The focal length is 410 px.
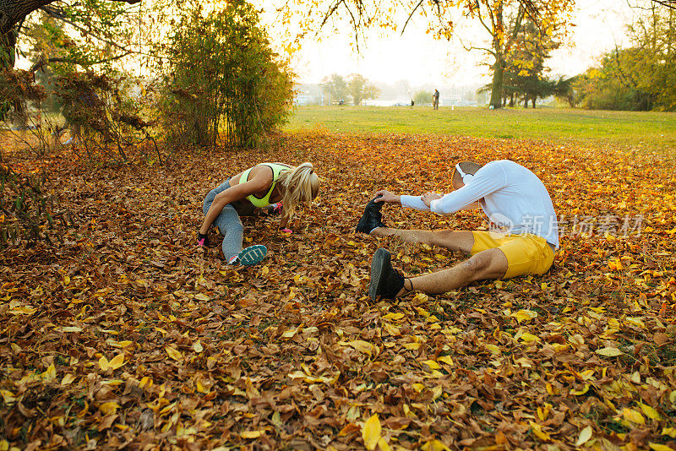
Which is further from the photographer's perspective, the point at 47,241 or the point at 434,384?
the point at 47,241

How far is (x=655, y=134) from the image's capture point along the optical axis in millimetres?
13430

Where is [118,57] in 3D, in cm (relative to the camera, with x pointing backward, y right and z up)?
(-969, -515, 396)

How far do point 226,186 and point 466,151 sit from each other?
737 centimetres

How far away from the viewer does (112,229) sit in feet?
16.0

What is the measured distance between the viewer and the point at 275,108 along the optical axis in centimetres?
1117

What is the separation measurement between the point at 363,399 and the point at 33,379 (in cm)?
186

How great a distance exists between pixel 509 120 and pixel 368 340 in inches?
716

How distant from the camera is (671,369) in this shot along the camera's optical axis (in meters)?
2.44

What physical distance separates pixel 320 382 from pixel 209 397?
618mm

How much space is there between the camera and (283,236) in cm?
475

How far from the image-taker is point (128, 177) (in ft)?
24.2

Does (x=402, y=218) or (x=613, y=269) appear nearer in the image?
(x=613, y=269)

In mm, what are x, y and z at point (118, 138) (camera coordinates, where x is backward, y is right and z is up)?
(-8148, -4335, 1712)

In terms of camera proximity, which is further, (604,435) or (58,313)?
(58,313)

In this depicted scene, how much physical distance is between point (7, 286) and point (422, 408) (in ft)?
11.1

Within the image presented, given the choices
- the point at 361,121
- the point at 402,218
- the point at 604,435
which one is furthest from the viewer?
the point at 361,121

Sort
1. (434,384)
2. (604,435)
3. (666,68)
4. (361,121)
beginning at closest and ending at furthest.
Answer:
(604,435)
(434,384)
(361,121)
(666,68)

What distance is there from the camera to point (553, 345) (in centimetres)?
274

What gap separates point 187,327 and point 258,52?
8.10 m

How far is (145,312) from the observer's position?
3.15 meters

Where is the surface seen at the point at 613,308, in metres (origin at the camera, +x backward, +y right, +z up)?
(-3.17, 2.12, -0.64)

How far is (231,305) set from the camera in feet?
10.7
